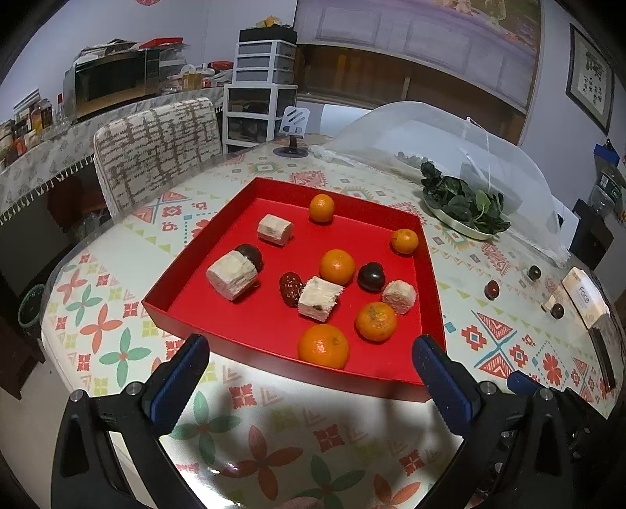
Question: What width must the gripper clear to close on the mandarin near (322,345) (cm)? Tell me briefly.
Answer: Somewhere near 3.6 centimeters.

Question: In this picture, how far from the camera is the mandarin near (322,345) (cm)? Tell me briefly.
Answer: About 15.3 centimeters from the camera.

